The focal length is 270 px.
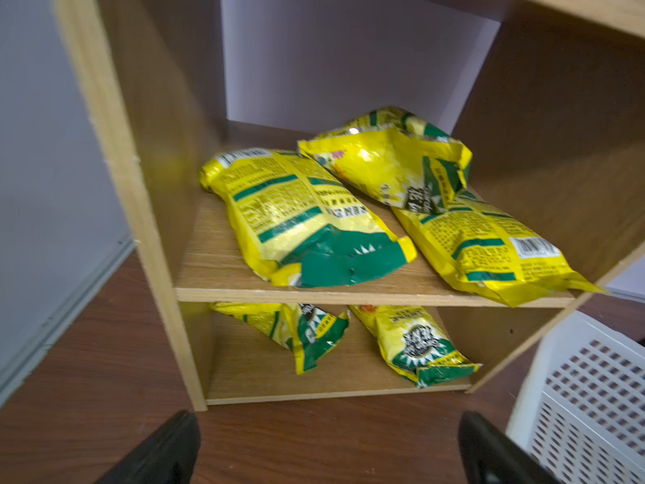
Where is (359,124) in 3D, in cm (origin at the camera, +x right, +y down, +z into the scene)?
(3.1, -8.9, 22.7)

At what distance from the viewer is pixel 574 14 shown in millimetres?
117

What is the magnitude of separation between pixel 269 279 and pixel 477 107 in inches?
11.54

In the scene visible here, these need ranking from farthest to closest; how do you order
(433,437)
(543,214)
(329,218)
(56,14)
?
(433,437), (543,214), (329,218), (56,14)

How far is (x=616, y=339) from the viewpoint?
27.6 cm

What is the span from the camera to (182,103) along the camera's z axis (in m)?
0.16

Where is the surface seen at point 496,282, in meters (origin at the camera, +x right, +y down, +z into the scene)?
(0.116, 0.026, 0.179)

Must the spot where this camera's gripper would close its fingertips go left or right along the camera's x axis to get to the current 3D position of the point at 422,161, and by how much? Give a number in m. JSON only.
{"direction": "right", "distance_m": 0.076}

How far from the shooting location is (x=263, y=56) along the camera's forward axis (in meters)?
0.39

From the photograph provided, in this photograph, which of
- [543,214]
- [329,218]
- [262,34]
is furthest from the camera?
[262,34]

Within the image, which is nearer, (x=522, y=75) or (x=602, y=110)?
(x=602, y=110)

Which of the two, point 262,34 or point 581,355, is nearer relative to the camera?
point 581,355

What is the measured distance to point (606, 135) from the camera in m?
0.19

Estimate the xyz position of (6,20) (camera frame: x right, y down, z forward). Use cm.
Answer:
(-30.1, -19.8, 27.5)

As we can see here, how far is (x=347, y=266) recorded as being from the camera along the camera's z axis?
0.17 m

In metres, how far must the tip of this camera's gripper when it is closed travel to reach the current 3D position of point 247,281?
0.09

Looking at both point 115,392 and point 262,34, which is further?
point 262,34

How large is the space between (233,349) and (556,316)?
0.31 m

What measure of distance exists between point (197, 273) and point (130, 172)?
0.07m

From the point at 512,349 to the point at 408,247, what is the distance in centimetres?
16.6

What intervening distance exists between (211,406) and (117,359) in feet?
0.38

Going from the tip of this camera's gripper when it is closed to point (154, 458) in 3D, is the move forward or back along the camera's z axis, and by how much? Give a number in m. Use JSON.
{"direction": "back", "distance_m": 0.024}

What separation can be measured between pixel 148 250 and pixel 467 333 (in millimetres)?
334

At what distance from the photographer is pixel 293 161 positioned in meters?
0.21

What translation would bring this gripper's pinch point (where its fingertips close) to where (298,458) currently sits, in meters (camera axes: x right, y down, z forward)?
(-0.024, 0.136, 0.154)

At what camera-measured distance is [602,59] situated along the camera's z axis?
0.19 m

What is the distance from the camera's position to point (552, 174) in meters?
0.22
